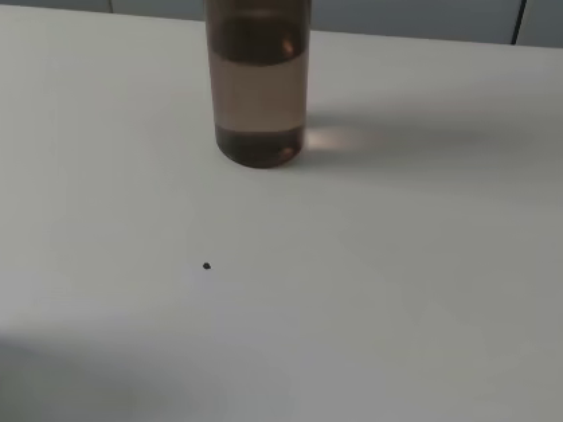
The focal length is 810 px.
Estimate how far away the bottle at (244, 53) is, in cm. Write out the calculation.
Actual size ≈ 6.1 cm
Endpoints: (208, 53), (307, 53)
Size in the image = 307 − 208 = 99 px
Depth = focal length × actual size / size in the image = 810 × 6.1 / 99 = 49.9 cm
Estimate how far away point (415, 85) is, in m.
0.623
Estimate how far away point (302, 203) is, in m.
0.525
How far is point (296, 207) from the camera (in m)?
0.522
